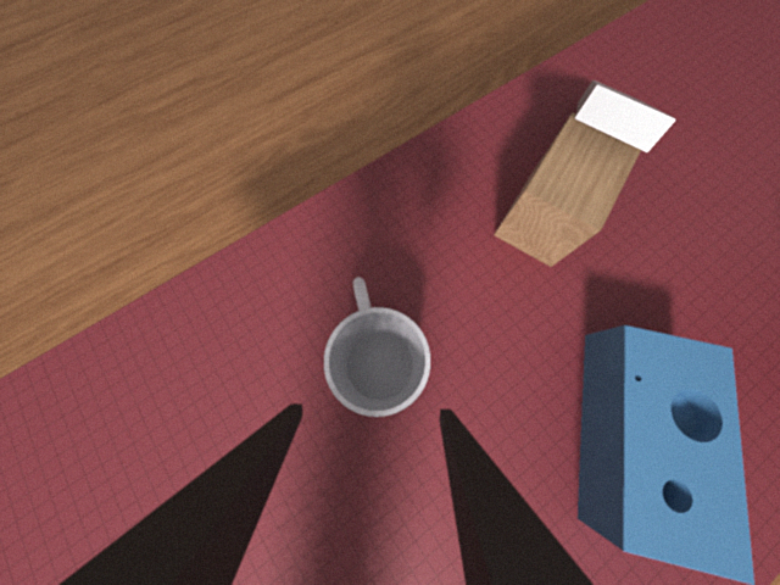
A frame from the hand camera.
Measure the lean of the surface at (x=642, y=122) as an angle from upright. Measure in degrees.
around 33°

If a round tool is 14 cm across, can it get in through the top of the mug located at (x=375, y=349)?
nope

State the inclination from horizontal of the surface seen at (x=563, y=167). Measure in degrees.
around 0°

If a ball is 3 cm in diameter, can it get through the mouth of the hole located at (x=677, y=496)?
nope

